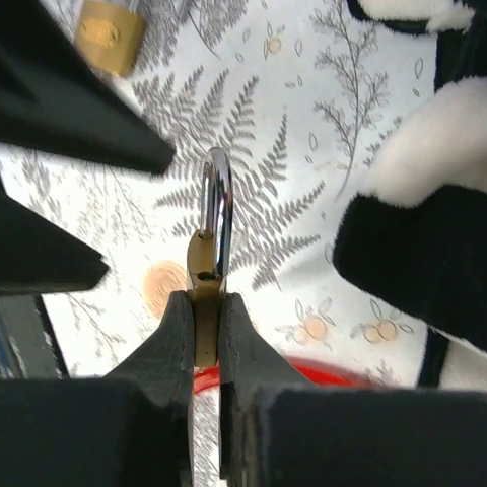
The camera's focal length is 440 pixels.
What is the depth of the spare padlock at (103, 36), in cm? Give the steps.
Real size ≈ 4.2 cm
Edge pixels: (77, 28), (138, 47)
Size in pixels = √((138 − 77)² + (47 − 28)²) = 64 px
Depth = focal length × real size / size in pixels = 440 × 4.2 / 64 = 28.9 cm
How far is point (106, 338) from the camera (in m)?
0.31
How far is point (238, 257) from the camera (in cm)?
25.8
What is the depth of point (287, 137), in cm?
24.0
